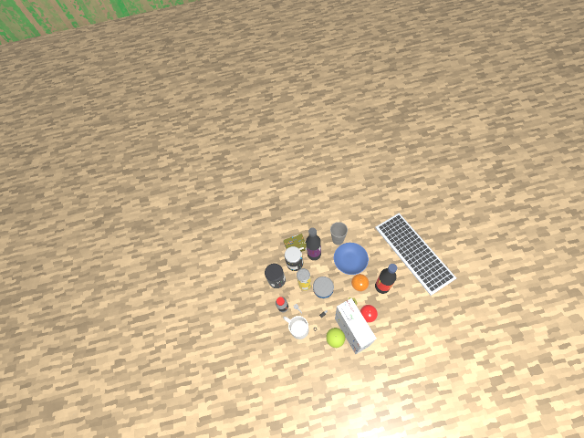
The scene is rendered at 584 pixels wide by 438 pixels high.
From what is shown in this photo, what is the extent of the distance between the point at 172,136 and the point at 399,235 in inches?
51.83

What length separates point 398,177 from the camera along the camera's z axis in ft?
5.171

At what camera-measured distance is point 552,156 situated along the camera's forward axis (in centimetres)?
155.6

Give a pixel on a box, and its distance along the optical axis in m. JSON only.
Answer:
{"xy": [354, 326], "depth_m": 1.071}

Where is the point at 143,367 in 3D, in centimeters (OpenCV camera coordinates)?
(-57.6, 57.6, 127.5)

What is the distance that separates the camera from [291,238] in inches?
56.90

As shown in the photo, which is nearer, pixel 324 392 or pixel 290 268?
pixel 324 392

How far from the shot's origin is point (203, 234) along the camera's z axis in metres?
1.525

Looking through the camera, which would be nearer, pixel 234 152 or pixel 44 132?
pixel 234 152

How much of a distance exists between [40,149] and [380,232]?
1.928 metres

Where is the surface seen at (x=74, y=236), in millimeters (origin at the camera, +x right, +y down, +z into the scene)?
(-1047, 86, 1579)

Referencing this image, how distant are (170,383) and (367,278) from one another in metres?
0.854

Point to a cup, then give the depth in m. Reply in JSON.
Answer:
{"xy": [338, 232], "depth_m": 1.440}

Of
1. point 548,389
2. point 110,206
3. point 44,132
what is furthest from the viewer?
point 44,132

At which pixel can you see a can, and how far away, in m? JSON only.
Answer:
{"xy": [323, 287], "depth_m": 1.323}

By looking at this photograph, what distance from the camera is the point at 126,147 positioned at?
182.0 cm

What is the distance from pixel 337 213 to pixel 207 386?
88.1 cm

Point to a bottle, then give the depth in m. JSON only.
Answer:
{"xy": [313, 245], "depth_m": 1.283}

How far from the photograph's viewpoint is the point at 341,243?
1.429 meters

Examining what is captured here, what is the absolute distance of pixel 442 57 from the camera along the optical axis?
1.937 meters

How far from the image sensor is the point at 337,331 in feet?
3.987
